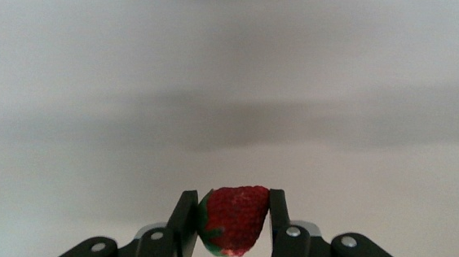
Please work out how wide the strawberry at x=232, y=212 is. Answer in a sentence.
The true width of the strawberry at x=232, y=212 is 2.8cm.
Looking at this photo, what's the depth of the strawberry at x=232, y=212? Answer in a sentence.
The strawberry at x=232, y=212 appears at a camera distance of 13.3cm.
